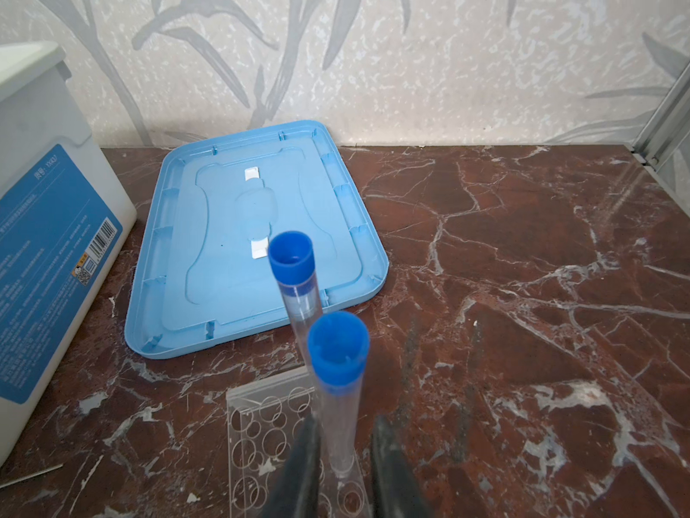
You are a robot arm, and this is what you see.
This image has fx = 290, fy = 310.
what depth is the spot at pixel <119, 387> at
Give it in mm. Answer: ~240 millimetres.
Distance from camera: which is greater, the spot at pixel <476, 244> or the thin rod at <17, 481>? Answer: The spot at pixel <476, 244>.
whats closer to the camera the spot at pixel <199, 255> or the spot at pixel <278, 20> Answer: The spot at pixel <199, 255>.
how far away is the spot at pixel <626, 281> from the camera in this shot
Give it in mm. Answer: ~275 millimetres.
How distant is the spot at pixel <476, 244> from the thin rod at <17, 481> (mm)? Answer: ~420 millimetres.
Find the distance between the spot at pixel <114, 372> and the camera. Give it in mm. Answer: ~248 millimetres.
